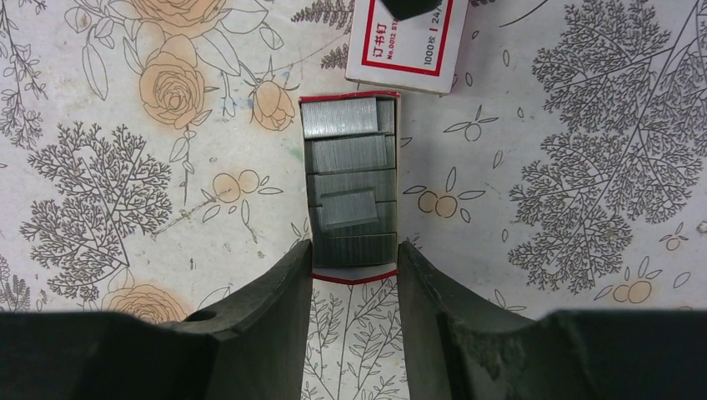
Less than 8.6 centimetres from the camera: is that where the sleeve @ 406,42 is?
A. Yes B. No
B
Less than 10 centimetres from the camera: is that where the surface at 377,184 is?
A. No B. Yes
A
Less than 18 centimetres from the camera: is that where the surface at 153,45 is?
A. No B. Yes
B
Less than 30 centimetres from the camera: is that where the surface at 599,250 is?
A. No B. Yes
B
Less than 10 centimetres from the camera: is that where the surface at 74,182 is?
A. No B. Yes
A
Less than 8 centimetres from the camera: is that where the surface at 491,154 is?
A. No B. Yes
A
